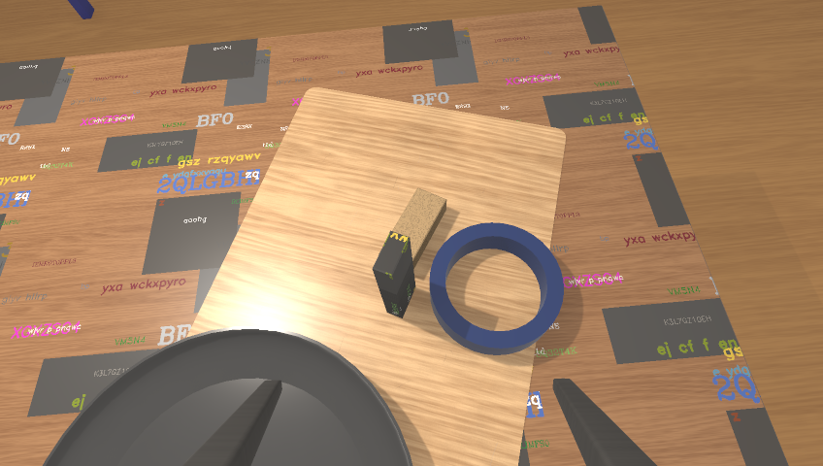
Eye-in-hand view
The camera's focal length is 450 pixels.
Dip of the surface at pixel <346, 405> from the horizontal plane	24°
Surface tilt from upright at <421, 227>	90°
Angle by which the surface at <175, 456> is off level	0°
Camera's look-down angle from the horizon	63°
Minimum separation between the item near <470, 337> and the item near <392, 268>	1 cm
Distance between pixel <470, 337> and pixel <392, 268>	9 cm
